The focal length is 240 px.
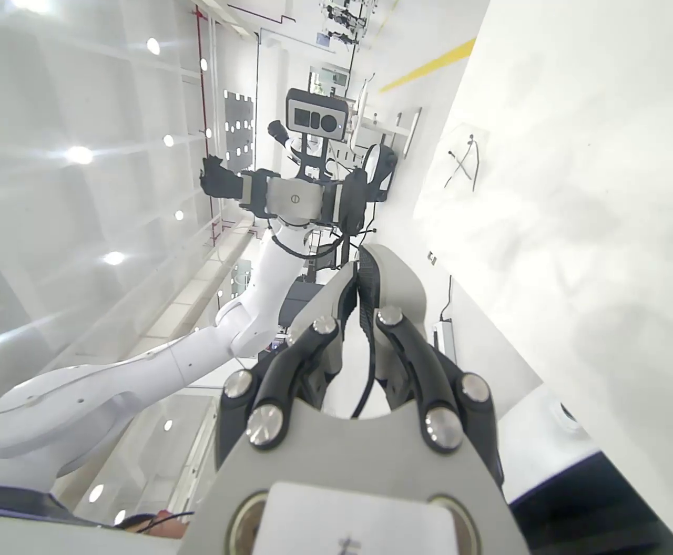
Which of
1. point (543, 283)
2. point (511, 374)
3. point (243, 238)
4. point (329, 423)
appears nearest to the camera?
point (329, 423)

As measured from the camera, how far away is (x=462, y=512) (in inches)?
1.95

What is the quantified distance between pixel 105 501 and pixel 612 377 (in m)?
7.42

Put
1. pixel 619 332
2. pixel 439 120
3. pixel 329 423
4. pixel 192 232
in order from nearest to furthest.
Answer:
pixel 329 423, pixel 619 332, pixel 439 120, pixel 192 232

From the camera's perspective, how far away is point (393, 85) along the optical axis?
11.049 feet

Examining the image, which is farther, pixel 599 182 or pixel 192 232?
pixel 192 232

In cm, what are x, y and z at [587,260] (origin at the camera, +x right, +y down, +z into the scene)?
(19.1, 0.1, 19.4)

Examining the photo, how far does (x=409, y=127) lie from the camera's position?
8.383 ft

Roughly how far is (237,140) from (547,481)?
27.173 ft

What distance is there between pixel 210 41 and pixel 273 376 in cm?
874.6

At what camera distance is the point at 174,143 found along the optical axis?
5.71 meters

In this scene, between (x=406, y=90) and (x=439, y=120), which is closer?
(x=439, y=120)

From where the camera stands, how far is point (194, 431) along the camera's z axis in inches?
203.57

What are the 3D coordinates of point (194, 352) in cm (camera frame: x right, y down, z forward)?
(-27.5, 15.8, 39.6)

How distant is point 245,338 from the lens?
0.43 metres

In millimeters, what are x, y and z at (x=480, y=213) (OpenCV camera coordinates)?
(173, -64, 326)

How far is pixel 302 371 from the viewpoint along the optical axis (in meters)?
0.08

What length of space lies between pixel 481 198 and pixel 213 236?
27.776 feet

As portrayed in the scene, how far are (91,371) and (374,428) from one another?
0.52 meters

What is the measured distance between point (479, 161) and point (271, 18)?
8223mm

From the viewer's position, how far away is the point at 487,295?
0.952 ft

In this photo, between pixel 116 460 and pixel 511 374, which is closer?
pixel 511 374

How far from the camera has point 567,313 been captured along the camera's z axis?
202 mm
